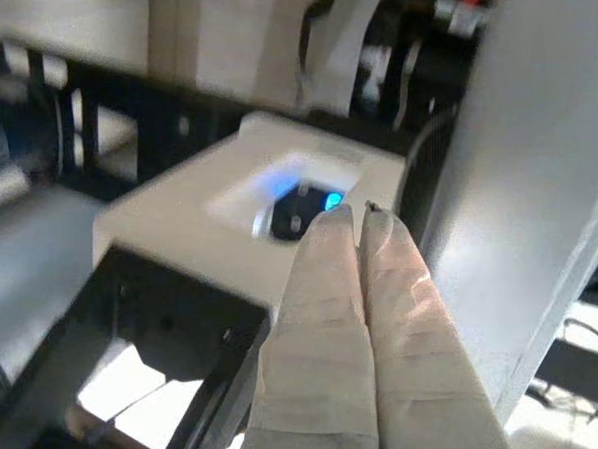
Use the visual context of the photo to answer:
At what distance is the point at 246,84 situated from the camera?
1.36m

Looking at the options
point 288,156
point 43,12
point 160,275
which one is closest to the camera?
point 160,275

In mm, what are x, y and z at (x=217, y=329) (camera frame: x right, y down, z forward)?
(-38, 49, 245)

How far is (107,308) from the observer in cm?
25.7

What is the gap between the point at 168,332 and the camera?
0.26 metres

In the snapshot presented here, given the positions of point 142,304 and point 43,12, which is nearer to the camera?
point 142,304

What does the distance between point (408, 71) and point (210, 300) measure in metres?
0.81

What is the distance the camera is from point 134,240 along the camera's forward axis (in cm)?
25.5

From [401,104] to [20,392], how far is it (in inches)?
33.98

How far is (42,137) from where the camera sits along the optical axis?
1.591ft

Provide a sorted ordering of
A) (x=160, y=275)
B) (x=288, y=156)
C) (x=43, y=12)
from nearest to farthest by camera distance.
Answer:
(x=160, y=275), (x=288, y=156), (x=43, y=12)

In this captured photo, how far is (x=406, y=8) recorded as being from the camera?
90.3cm

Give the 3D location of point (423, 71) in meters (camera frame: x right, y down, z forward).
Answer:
(0.220, -0.268, 0.946)

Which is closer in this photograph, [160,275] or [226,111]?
[160,275]

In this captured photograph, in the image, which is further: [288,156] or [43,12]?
[43,12]

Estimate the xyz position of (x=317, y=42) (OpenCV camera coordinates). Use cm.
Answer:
(3.5, -33.5, 99.7)

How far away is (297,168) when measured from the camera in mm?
404

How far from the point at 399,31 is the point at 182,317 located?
0.81 metres

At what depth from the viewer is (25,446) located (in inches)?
9.69

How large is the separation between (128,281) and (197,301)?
3.7 cm

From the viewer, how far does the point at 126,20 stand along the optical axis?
3.903ft

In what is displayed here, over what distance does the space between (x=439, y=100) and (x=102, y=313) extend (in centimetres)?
82.5

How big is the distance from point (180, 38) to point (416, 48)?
0.67 meters
